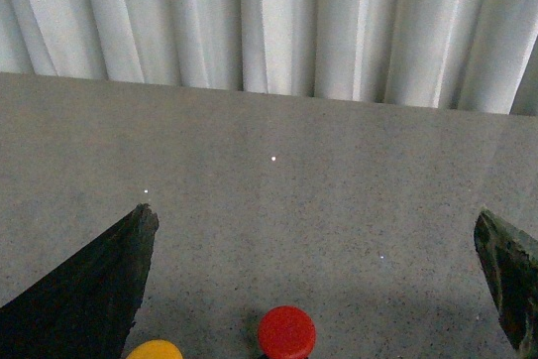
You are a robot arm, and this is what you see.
Pushing the yellow button @ column 153, row 355 away from the red button @ column 285, row 334: right or left, camera view?

left

The arm sets a ruler down so it separates the red button @ column 285, row 334 from the yellow button @ column 153, row 355. Which side of the ruler is the red button @ column 285, row 334 on in the image, left or right?

right

